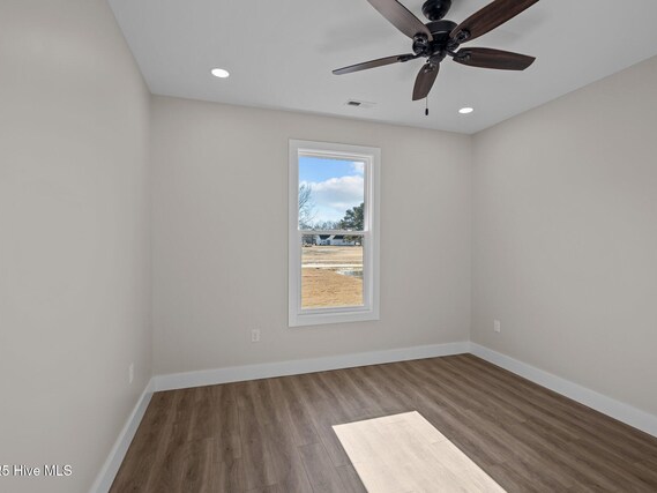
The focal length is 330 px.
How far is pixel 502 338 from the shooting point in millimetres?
3616

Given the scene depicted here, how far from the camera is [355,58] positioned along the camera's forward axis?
243cm

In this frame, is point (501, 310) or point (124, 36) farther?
point (501, 310)

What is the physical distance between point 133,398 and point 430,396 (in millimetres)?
2392

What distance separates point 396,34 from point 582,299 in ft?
8.65

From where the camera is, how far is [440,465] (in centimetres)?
202

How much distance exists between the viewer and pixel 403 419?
2.55 metres

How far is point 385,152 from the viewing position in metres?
3.74

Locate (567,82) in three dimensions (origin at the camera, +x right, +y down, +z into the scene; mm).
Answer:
(1999, -1369, 2699)

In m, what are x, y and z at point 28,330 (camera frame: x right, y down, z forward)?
(-0.98, 0.28, 1.10)

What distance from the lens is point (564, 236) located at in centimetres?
296

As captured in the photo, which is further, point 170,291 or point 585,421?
point 170,291

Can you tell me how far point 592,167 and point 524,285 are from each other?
4.13 feet

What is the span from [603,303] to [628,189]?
3.01 ft

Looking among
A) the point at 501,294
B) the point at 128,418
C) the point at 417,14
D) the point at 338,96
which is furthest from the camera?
the point at 501,294

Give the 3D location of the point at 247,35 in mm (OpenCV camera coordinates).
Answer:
(-522, -1373, 2150)

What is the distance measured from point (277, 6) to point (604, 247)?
2995mm

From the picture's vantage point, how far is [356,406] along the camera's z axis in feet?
9.03

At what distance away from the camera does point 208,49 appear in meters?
2.31

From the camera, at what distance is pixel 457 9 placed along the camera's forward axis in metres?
1.86

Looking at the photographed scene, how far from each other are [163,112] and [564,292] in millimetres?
4025

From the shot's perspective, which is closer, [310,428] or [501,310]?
[310,428]

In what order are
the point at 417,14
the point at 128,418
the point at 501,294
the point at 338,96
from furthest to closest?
the point at 501,294 → the point at 338,96 → the point at 128,418 → the point at 417,14
